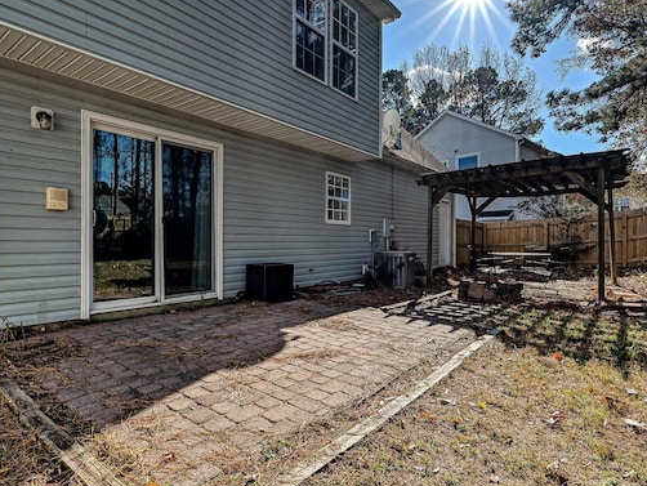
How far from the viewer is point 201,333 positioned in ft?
13.9

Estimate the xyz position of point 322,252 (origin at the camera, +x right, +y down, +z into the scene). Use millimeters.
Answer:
(-18, 188, 8101)

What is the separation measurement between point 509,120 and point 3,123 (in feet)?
81.9

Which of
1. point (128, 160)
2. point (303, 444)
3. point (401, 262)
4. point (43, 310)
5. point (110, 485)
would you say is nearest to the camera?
point (110, 485)

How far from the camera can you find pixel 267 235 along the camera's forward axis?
6830mm

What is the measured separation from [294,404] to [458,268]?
11846 millimetres

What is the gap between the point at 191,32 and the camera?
15.4ft

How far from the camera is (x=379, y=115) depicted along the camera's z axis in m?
8.35

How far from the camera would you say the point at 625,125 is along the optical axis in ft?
36.2

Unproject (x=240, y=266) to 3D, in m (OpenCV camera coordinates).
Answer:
(-1.36, 0.38, 6.36)

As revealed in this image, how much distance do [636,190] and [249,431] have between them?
63.6 ft

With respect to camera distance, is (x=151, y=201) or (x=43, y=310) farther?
(x=151, y=201)

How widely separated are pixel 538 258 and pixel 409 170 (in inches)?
209

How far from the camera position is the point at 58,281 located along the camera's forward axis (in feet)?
14.0

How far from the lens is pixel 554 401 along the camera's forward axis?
9.14 ft

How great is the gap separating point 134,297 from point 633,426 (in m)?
5.12

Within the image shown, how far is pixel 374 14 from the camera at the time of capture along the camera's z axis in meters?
8.12

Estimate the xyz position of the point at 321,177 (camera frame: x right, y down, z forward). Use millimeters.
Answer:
(-44, -1351, 8057)

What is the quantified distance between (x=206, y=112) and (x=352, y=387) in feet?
13.9

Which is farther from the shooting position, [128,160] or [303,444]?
[128,160]

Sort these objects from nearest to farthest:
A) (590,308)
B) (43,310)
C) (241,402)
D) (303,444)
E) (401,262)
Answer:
(303,444), (241,402), (43,310), (590,308), (401,262)

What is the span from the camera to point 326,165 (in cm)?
818

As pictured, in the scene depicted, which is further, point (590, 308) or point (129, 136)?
point (590, 308)
